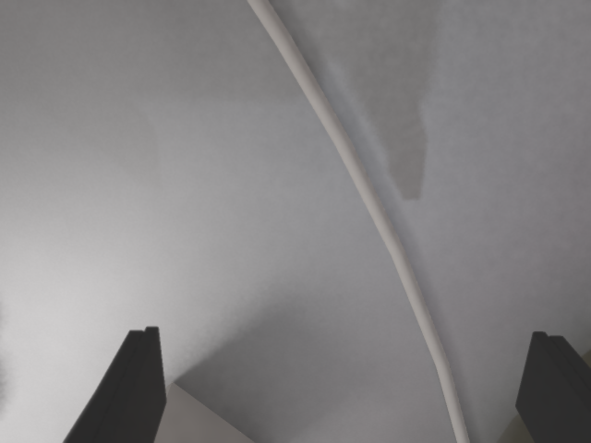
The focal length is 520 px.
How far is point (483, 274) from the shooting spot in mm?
161

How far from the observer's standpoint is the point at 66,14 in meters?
0.14

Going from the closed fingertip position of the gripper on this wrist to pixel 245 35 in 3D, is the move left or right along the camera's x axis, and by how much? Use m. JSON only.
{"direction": "left", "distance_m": 0.022}

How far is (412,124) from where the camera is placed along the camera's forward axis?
0.14m

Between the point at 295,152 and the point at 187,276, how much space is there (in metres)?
0.05

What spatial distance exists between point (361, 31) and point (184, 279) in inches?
3.62

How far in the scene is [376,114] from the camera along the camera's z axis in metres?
0.14

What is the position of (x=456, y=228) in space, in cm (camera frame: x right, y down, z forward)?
(4.8, 0.2, 15.5)

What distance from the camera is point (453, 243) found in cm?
15.7

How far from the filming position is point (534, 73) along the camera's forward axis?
13.6 cm

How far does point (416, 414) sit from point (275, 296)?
69 millimetres

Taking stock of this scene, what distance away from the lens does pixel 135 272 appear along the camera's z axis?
16.6cm

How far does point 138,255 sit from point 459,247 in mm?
100

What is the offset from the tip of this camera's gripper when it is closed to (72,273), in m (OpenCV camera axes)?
(-0.081, -0.010, 0.071)

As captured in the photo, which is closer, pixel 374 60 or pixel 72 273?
pixel 374 60

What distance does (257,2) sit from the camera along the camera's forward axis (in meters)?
0.13

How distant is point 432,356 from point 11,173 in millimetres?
144

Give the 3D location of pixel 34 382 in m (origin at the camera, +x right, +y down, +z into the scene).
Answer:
(-0.094, 0.058, 0.186)

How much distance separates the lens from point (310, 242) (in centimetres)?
15.9

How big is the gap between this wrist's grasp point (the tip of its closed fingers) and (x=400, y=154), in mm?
71

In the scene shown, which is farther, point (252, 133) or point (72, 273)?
point (72, 273)

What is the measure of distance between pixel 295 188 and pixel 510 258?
0.228 feet

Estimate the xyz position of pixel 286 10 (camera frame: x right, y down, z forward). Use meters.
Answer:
(-0.002, -0.054, 0.133)
